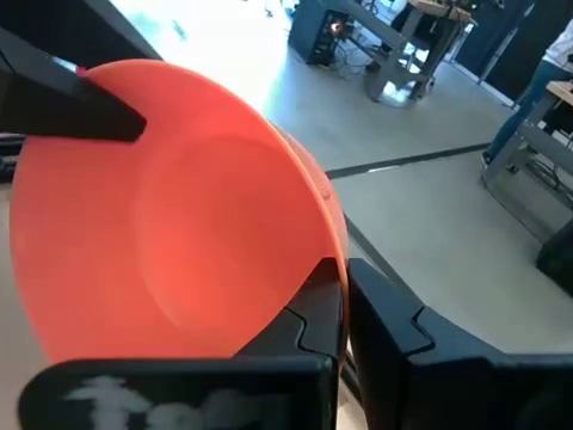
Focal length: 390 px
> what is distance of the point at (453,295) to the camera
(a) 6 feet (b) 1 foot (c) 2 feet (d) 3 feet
a
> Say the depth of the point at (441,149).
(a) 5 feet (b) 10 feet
b
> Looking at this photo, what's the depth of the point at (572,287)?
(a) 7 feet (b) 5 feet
a
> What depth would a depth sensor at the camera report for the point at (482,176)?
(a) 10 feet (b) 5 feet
a
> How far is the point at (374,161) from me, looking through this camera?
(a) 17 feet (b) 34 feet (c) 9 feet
c
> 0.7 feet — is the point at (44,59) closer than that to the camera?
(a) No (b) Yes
b
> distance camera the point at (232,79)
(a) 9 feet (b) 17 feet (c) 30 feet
a
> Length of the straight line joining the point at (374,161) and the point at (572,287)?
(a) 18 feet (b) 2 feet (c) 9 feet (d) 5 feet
d
